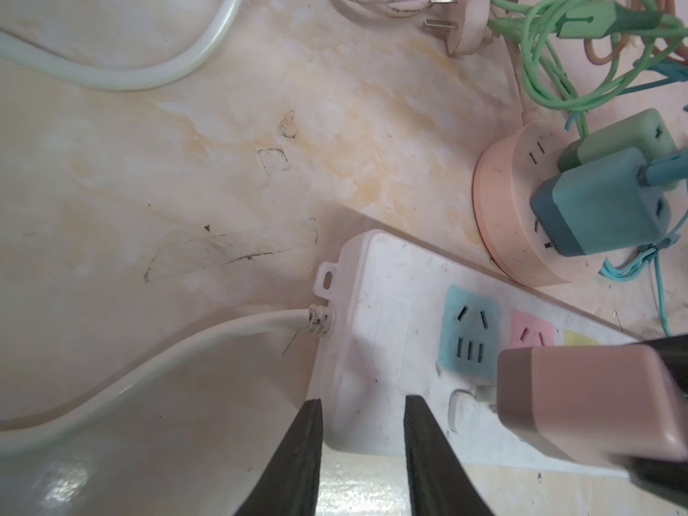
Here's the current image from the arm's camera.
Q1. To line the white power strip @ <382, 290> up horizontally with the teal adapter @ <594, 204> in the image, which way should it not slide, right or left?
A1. left

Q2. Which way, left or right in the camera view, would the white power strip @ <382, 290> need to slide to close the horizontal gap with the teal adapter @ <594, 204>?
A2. right

